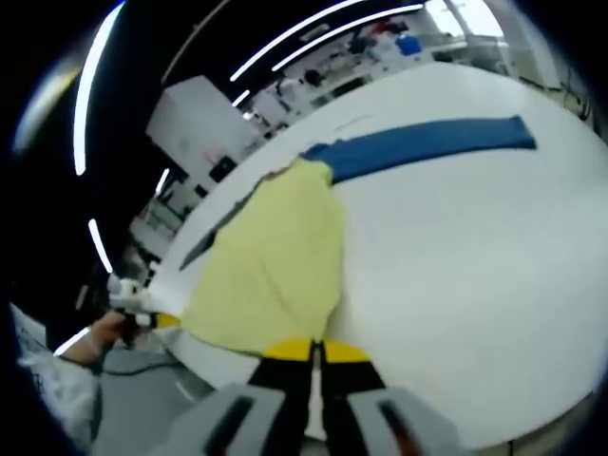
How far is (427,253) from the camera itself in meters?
0.134

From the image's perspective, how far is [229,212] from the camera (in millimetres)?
547

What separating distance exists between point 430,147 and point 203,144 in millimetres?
3098

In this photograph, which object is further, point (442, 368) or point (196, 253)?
point (196, 253)

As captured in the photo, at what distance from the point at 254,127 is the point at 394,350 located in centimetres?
287.7

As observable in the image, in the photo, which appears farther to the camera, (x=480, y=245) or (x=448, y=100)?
(x=448, y=100)

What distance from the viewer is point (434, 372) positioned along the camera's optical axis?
0.271ft

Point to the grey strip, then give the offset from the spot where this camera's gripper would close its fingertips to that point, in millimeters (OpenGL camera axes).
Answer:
(204,245), offset (-327, 52, -395)

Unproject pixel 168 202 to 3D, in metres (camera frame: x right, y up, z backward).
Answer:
(-4.225, 1.217, -4.632)

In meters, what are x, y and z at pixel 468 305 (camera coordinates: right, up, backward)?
(0.098, -0.038, -0.093)

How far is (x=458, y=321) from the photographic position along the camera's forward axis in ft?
0.302

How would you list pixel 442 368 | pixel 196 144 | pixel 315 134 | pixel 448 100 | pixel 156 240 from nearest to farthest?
pixel 442 368, pixel 448 100, pixel 315 134, pixel 196 144, pixel 156 240

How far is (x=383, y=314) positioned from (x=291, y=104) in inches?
104.08

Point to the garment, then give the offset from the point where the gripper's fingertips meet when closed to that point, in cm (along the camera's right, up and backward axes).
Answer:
(275, 266), offset (-5.5, 2.9, -10.2)

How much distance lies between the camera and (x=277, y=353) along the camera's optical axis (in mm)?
89

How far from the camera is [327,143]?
403 millimetres

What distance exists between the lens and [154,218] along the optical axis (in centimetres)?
441.5

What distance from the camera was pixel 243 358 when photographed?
7.03 inches

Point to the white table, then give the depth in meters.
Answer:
(456, 285), 0.106 meters

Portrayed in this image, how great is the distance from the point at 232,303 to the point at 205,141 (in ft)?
9.804

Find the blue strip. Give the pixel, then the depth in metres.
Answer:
[427, 142], 0.203 metres
